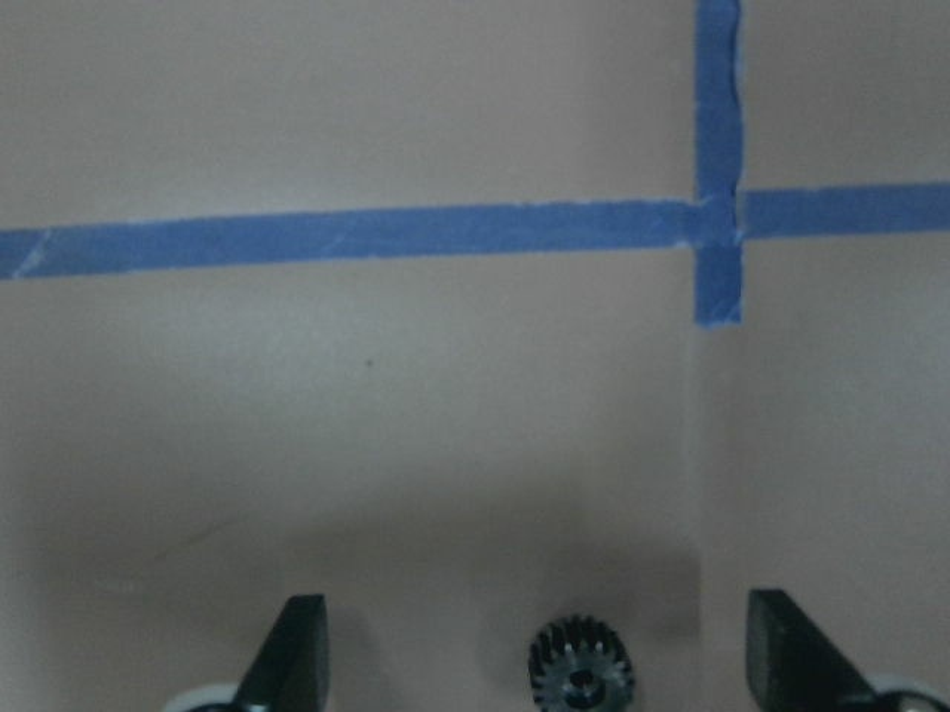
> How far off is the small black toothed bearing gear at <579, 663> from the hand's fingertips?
19 mm
